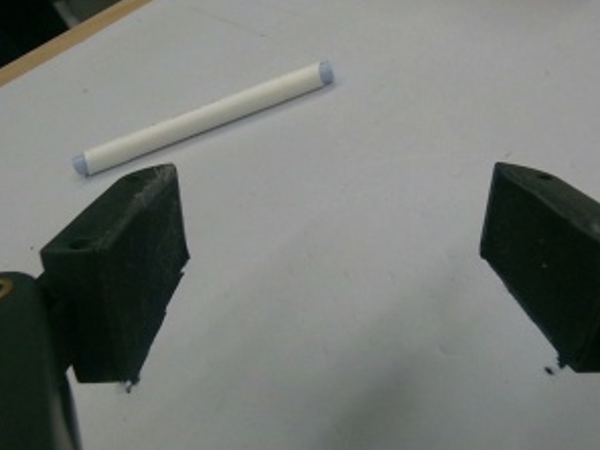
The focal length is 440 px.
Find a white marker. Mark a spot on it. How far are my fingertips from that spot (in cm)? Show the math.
Where the fingertips would meet: at (331, 202), depth ≈ 10.8 cm
White marker: at (284, 88), depth ≈ 23.7 cm
Forward = object depth − fingertip depth = 23.7 − 10.8 = 12.9 cm
Right of the fingertips ≈ -2.0 cm
Down from the fingertips ≈ -6.7 cm
Distance = √(forward² + right² + down²) = √(12.9² + (-2.0)² + (-6.7)²) = 14.7 cm
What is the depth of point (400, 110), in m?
0.220
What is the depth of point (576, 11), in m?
0.240
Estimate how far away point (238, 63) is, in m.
0.283
